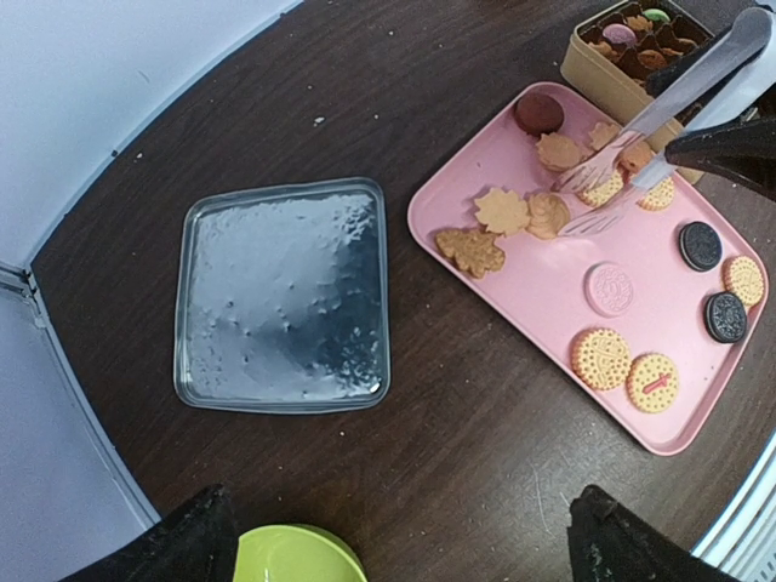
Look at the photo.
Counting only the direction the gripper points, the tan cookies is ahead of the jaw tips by 251 millimetres.
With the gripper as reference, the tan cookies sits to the right.
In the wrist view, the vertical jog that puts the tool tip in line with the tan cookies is 24 millimetres up.
